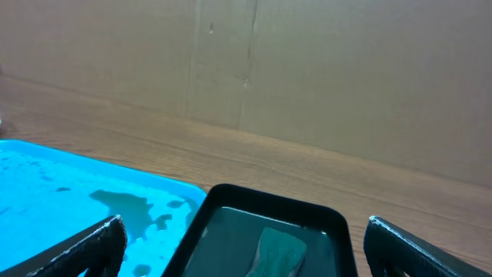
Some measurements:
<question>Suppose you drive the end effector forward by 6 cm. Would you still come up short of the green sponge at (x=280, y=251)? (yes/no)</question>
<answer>yes</answer>
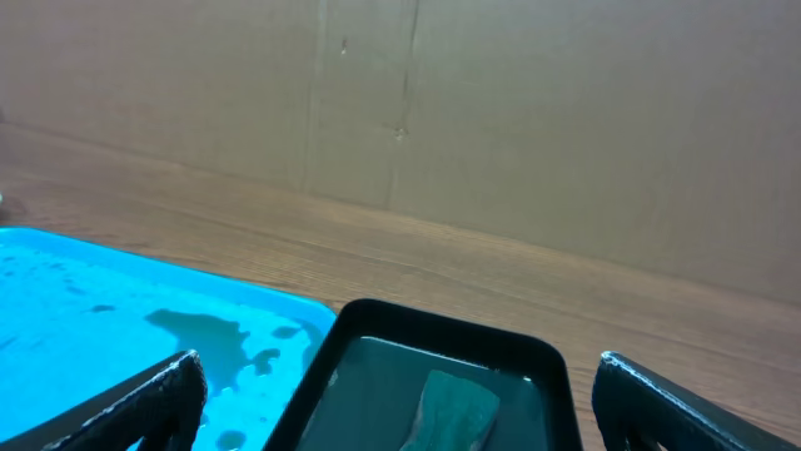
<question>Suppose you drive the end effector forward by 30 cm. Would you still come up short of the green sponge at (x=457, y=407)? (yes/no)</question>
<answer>no</answer>
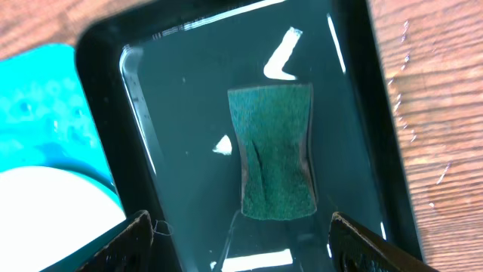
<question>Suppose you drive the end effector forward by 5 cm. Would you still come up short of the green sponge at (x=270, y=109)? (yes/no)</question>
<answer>yes</answer>
